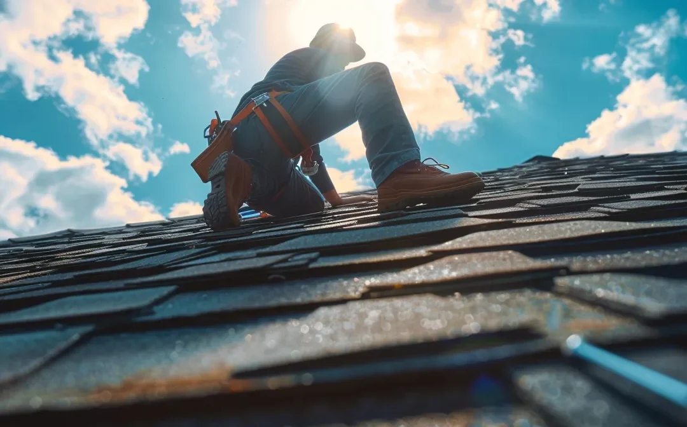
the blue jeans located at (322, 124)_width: 0.46 metres
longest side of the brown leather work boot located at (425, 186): 0.25 metres
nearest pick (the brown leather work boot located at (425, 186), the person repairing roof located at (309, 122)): the brown leather work boot
